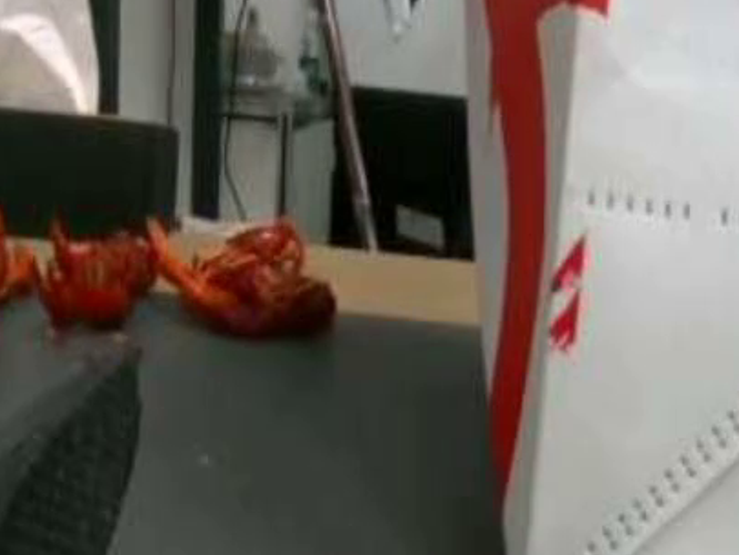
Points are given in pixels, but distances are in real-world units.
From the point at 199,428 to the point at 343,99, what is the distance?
2222mm

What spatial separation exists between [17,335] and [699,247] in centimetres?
37.8

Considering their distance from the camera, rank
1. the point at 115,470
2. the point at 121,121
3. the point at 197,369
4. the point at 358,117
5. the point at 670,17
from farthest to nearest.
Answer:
the point at 358,117, the point at 121,121, the point at 197,369, the point at 670,17, the point at 115,470

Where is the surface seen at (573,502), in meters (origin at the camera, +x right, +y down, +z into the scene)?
(0.055, 0.045, 0.231)

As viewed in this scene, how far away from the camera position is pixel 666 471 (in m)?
0.228

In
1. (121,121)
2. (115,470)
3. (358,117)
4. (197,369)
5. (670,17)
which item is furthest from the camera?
(358,117)

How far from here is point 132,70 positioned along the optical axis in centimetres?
111.6

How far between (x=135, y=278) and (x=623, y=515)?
378mm

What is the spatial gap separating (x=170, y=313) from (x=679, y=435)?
37.8cm

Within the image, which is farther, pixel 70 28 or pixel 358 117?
pixel 358 117

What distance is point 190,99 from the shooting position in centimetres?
132.9

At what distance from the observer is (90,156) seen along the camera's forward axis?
2.389ft

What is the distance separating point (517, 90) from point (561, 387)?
0.238 ft

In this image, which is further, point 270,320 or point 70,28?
point 70,28

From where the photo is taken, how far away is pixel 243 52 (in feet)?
6.361

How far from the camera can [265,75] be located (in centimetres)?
193.8

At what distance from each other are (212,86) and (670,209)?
1.252 metres

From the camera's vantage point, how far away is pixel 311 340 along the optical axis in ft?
1.692

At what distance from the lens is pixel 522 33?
0.849ft

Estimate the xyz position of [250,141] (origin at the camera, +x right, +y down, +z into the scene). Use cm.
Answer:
(-24.0, -20.8, 184.2)

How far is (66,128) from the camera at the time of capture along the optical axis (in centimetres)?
72.5

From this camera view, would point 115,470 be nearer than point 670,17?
Yes

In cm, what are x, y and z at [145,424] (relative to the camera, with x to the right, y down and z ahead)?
(-9.6, 4.7, 38.4)
